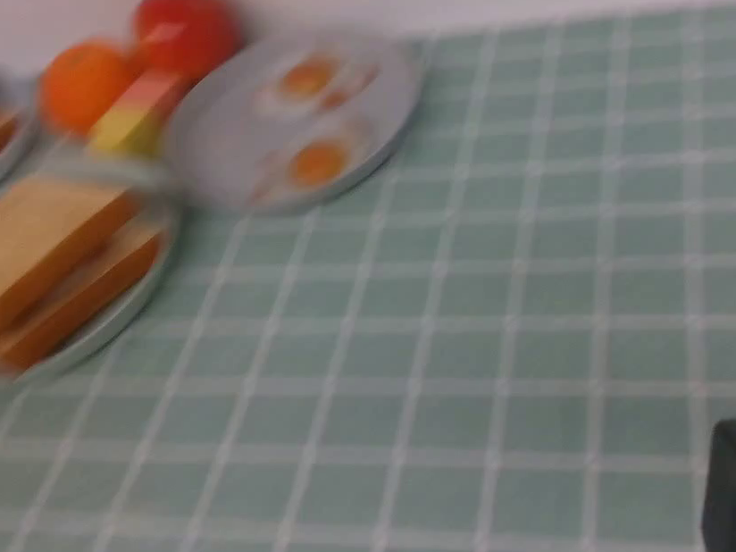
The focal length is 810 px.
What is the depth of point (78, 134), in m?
0.622
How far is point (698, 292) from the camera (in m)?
0.434
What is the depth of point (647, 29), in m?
0.585
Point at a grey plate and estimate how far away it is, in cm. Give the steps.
Location: (233, 130)
Edge pixels: (184, 189), (405, 52)
Apparent size = √((405 - 184)² + (189 - 52)²) = 260 px
True size ≈ 19.1 cm
Distance from the camera = focal length · true size / apparent size = 810 · 19.1 / 260 = 59.5 cm
